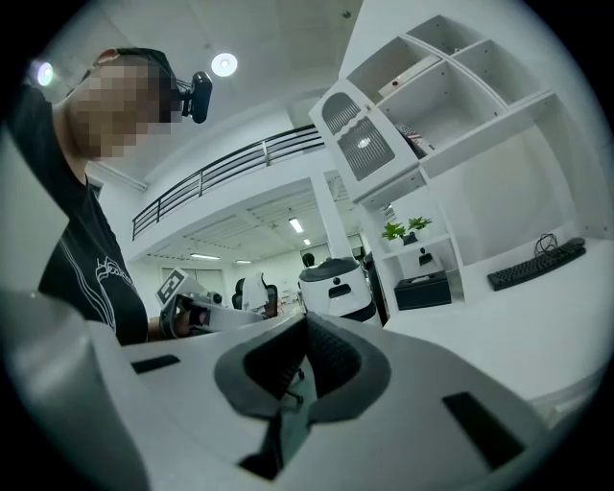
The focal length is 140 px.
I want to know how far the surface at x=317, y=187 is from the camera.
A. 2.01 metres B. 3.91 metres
A
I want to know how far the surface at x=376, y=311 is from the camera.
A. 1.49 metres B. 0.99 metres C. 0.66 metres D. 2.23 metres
B
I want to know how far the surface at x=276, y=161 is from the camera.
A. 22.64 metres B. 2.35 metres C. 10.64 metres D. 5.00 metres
B
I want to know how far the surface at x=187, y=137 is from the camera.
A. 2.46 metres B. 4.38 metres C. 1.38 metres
A
